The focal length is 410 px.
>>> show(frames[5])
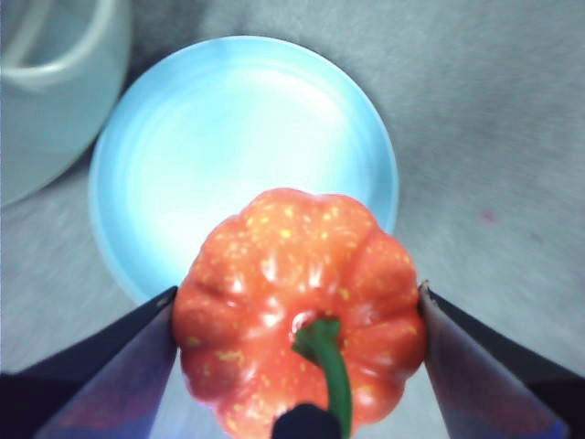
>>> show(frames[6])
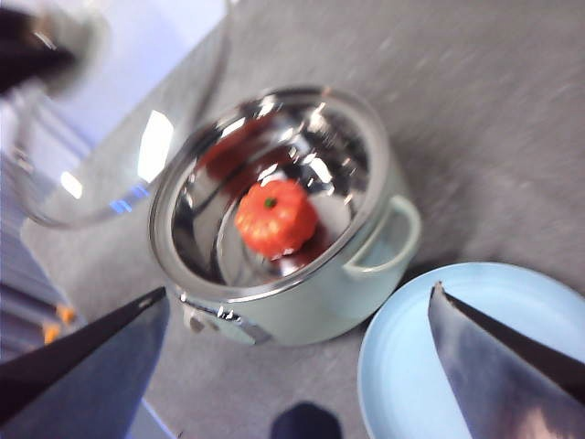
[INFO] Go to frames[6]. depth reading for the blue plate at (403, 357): 37.3 cm
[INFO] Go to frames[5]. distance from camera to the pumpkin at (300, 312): 11.1 cm
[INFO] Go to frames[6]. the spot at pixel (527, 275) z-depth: 34.7 cm
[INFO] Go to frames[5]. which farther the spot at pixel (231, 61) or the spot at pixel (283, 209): the spot at pixel (231, 61)
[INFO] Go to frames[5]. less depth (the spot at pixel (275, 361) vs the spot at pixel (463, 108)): the spot at pixel (275, 361)
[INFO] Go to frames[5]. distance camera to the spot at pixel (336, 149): 29.7 cm
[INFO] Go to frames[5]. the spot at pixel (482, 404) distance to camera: 9.4 cm
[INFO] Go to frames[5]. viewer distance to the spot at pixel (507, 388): 8.8 cm
